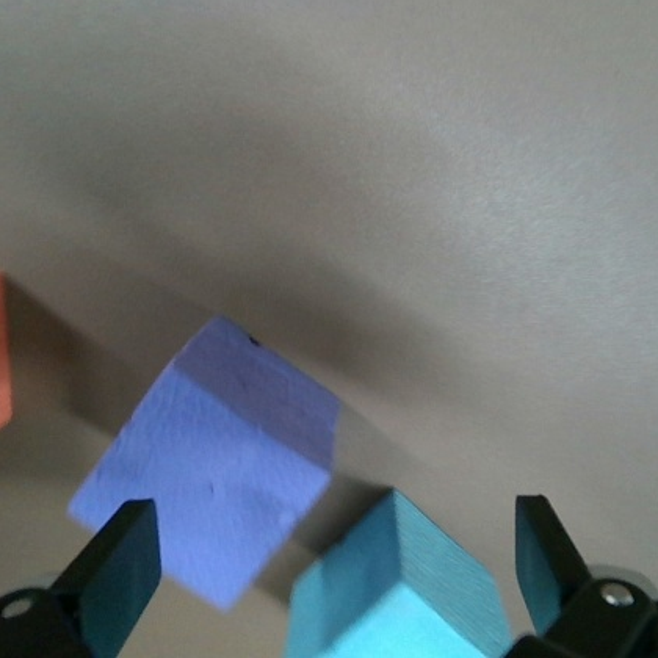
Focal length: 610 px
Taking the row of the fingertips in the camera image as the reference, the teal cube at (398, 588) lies below it.
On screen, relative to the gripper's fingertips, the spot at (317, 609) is lower.
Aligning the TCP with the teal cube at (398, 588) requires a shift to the right.
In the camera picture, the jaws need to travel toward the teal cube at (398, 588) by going down.
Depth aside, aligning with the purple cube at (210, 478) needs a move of 4 cm left and 0 cm up.
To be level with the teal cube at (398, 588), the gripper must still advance 2 cm.
